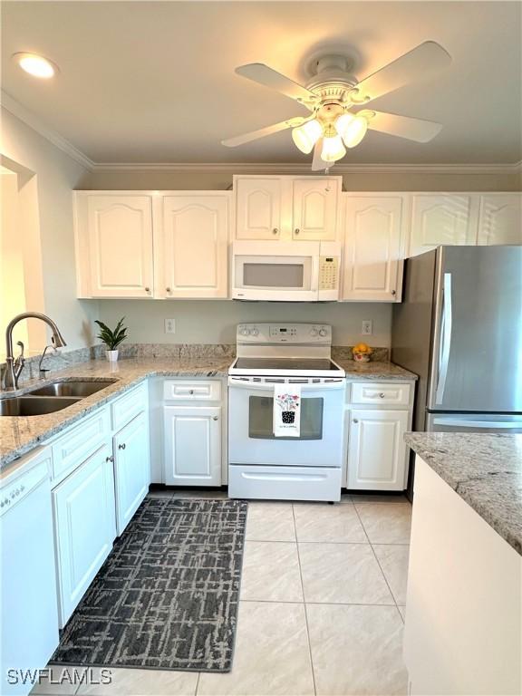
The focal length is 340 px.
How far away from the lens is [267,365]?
251cm

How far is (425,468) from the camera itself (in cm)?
108

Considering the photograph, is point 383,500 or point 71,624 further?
point 383,500

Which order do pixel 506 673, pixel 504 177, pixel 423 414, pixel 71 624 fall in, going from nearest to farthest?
pixel 506 673 → pixel 71 624 → pixel 423 414 → pixel 504 177

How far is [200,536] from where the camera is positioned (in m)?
1.99

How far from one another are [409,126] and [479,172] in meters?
1.73

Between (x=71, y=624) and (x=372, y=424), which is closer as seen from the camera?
(x=71, y=624)

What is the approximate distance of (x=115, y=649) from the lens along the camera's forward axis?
1.34 metres

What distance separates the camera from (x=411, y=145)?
228 centimetres

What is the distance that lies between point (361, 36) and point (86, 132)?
1.72m

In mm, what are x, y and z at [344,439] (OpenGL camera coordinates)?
(581, -637, -2389)

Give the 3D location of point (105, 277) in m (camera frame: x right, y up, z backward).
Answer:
(-1.16, 0.52, -2.57)

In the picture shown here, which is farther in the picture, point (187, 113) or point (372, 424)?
point (372, 424)

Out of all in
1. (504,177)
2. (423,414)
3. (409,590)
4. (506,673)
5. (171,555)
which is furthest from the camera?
(504,177)

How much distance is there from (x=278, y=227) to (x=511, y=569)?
7.31 feet

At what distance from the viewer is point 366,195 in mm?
2449

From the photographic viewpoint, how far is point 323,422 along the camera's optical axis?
2289mm

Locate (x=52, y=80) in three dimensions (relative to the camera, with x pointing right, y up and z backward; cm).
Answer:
(-100, 129, -166)

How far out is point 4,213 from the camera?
218cm

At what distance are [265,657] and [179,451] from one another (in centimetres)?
132

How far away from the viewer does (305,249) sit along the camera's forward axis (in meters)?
2.38

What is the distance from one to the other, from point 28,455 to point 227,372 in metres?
1.33

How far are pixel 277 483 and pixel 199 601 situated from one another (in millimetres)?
897
